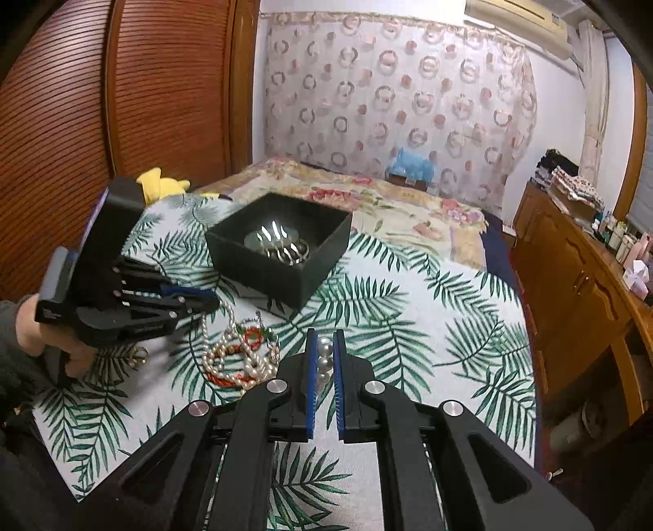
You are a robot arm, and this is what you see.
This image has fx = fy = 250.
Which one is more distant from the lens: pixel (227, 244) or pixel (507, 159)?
pixel (507, 159)
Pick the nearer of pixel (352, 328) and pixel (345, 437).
pixel (345, 437)
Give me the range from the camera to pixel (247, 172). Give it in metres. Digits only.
1.290
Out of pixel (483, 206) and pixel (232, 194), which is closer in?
pixel (232, 194)
